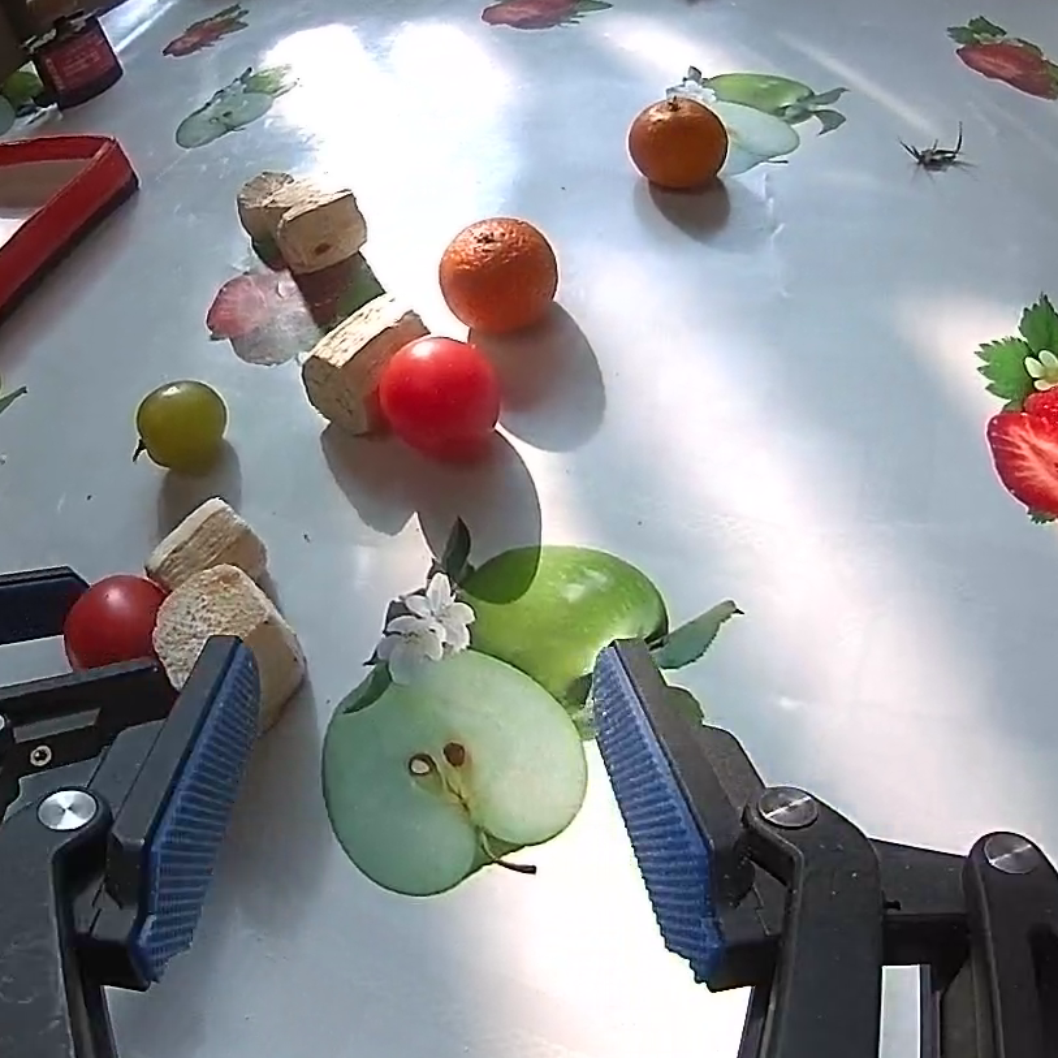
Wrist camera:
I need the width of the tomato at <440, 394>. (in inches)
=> 1.3 inches
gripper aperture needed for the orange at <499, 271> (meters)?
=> 0.035 meters
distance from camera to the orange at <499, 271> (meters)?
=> 0.227 meters
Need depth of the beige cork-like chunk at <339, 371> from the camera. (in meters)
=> 0.220 meters
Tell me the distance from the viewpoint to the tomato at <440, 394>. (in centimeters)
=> 20.5 centimeters
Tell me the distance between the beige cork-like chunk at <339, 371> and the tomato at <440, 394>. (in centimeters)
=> 3.3 centimeters
